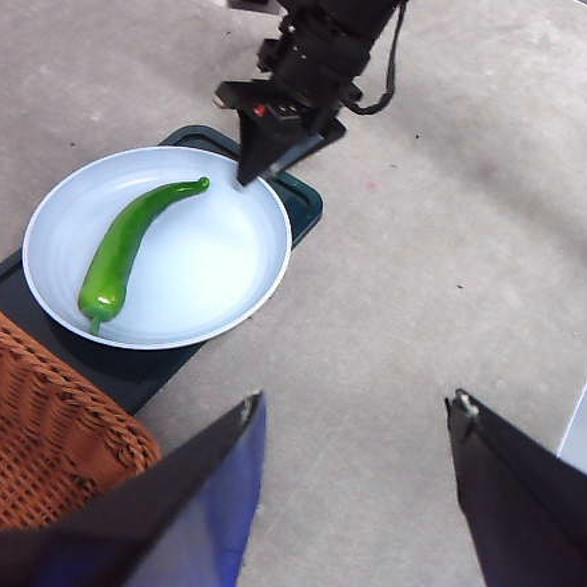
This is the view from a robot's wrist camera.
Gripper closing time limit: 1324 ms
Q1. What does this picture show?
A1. A green pepper lies in a round white dish on a dark tray, with a black robot arm reaching over the dish's edge.

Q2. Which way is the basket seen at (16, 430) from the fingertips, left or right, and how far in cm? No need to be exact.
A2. Something like 22 cm to the left.

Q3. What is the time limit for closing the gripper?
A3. 1324 ms

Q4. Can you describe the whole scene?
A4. A long green pepper rests in a shallow white dish that sits on a dark tray, and a black robot arm reaches in from the top. Part of a brown woven basket is at the lower left, and two dark gripper fingers come up from the bottom edge. The surface underneath is a plain greyish colour.

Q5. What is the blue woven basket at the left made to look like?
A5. The woven basket is brown, not blue; it looks like wicker.

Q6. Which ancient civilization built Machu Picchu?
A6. Machu Picchu was built by the Inca.

